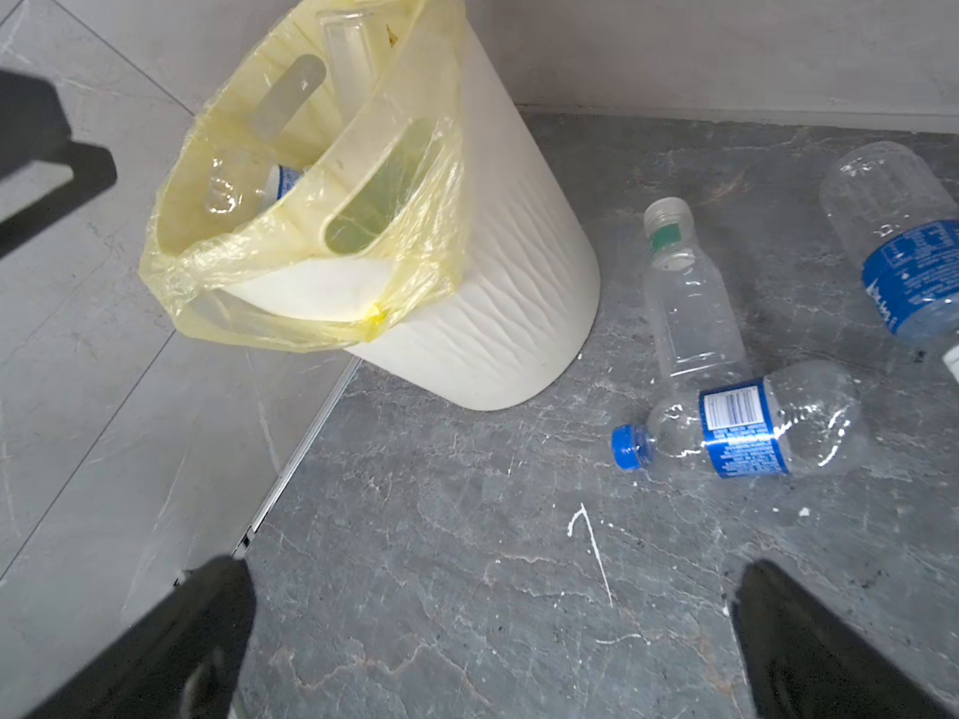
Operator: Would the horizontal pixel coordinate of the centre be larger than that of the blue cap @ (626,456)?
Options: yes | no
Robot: no
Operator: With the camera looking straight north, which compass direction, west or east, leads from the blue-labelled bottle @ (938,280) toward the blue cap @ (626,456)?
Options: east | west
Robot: west
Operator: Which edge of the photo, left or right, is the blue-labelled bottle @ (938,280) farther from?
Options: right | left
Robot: left
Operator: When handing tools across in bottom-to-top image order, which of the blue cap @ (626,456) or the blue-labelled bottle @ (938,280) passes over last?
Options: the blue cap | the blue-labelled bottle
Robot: the blue-labelled bottle
